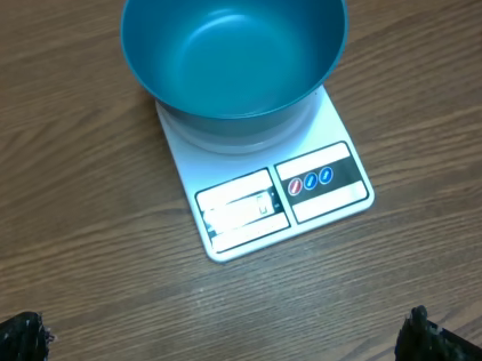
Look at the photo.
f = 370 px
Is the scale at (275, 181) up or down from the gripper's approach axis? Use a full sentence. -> In the end effector's frame, the vertical direction toward the scale at (275, 181) is down.
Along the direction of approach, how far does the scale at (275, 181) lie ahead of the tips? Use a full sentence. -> Along the gripper's pointing direction, the scale lies ahead of the fingertips by 22.3 cm.
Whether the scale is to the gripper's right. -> Yes
